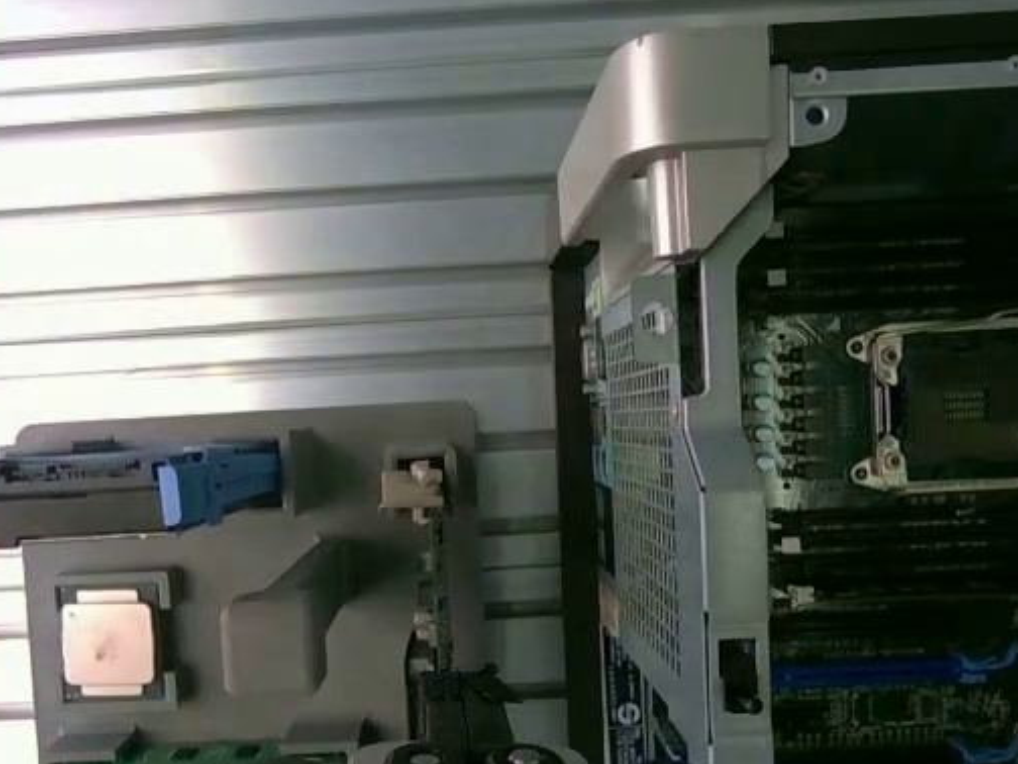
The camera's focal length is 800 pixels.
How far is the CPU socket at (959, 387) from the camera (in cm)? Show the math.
Actual span: about 7.4 cm
Edge pixels: (956, 321), (966, 489)
Apparent span = sqrt((966 - 956)^2 + (489 - 321)^2) = 168 px
Distance from the camera = focal length * actual span / apparent span = 800 * 7.4 / 168 = 35.2 cm
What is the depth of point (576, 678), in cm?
36.5
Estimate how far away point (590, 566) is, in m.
0.36
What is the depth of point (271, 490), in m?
0.33
